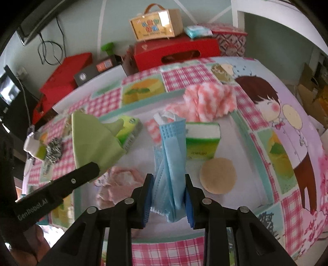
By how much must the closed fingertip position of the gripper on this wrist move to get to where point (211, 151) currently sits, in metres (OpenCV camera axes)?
(0.053, -0.028, 0.015)

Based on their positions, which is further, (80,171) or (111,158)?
(111,158)

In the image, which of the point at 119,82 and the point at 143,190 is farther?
the point at 119,82

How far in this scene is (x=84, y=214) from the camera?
0.06 metres

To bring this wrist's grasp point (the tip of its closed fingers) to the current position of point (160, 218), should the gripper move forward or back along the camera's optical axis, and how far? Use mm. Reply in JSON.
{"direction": "forward", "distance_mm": 21}

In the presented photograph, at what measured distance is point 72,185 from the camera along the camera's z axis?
0.09 meters

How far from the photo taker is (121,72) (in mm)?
367

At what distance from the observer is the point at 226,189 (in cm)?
14.0

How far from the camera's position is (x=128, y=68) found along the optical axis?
39.9 cm

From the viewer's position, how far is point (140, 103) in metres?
0.23

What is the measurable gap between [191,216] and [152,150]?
0.14 meters

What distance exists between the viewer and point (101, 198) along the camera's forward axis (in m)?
0.14

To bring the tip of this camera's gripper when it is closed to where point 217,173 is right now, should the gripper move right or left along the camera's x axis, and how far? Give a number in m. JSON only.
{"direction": "right", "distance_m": 0.065}

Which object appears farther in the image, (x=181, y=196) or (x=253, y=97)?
(x=253, y=97)

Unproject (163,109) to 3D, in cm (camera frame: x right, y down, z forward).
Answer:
(-0.5, -6.4, 22.8)

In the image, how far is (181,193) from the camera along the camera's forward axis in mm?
93

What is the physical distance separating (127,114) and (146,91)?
0.09 meters

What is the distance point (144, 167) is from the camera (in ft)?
0.63

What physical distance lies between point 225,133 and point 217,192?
95mm

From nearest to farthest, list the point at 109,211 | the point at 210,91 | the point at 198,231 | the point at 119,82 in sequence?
the point at 109,211 < the point at 198,231 < the point at 210,91 < the point at 119,82

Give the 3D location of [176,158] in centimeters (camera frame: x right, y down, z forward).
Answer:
(0.8, 1.0, 9.2)

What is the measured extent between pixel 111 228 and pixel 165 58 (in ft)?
1.59

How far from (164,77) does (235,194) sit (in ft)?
0.99

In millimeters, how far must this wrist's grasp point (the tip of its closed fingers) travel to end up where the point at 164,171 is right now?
32

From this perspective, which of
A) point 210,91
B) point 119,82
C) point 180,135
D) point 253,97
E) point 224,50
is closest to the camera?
point 180,135

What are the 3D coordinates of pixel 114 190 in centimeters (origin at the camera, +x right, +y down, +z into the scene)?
(-6.5, 5.9, 14.3)

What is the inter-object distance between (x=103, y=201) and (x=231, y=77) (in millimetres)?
365
